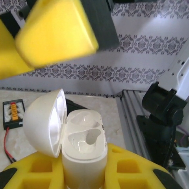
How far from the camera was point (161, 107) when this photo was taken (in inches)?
13.94

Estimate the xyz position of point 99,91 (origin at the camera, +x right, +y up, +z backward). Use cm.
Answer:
(2.4, 1.2, -72.8)

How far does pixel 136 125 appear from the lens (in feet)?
1.601

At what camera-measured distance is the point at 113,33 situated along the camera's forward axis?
10.1cm

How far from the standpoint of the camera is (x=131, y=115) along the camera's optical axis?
1.787ft

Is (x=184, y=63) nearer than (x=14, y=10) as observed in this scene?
Yes

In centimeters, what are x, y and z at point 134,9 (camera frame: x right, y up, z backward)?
(14.4, 31.2, -57.8)

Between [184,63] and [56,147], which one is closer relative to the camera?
[56,147]

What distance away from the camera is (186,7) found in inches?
22.68

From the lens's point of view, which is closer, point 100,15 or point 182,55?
point 100,15

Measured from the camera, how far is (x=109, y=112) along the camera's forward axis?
0.545m

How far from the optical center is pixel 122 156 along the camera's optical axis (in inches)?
2.85

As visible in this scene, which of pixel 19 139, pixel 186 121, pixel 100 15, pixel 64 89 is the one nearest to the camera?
pixel 100 15

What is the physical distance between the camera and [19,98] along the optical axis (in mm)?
582

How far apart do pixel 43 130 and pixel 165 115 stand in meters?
0.349

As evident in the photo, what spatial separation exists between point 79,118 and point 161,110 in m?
0.307

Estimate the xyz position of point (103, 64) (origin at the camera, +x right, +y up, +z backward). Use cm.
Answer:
(3.9, 12.7, -67.2)

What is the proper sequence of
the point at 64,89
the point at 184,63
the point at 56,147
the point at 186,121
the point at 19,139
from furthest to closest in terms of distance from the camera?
1. the point at 64,89
2. the point at 186,121
3. the point at 19,139
4. the point at 184,63
5. the point at 56,147

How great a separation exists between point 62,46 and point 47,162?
0.055m

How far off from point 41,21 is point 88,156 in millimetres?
61

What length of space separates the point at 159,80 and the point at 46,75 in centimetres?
49.5

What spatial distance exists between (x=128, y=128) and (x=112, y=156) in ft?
1.428

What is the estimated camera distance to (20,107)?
19.66 inches
